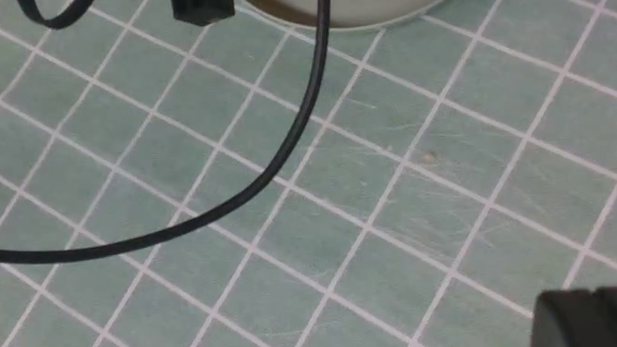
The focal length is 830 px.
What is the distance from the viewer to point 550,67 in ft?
1.45

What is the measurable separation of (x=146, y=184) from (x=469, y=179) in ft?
0.59

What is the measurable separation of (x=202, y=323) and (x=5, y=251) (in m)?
0.13

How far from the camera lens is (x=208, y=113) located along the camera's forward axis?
1.575 feet

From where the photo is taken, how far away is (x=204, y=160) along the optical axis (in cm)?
47.1

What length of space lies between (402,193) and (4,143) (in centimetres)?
24.9

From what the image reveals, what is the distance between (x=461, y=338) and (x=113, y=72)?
0.26 metres

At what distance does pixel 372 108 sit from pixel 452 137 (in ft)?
0.15

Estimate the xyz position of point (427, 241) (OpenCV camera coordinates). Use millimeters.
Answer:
(60, 35, 428)

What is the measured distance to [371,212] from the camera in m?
0.44

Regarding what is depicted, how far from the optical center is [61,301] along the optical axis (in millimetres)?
464

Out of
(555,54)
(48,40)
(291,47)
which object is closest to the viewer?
(555,54)

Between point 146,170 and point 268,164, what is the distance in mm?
76

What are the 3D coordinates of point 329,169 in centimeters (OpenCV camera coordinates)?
(1.1, -0.2, 45.2)

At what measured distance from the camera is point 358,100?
462mm

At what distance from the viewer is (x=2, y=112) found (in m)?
0.51

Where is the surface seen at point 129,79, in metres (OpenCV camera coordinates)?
(-0.109, -0.057, 0.500)

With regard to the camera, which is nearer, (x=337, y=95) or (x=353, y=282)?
(x=353, y=282)

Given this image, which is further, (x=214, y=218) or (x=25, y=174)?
(x=25, y=174)

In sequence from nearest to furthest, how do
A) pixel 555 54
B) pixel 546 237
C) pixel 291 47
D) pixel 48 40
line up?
pixel 546 237 → pixel 555 54 → pixel 291 47 → pixel 48 40

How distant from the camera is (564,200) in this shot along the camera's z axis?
1.376ft

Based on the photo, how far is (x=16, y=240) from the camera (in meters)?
0.48

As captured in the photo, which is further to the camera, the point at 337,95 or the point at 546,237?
the point at 337,95
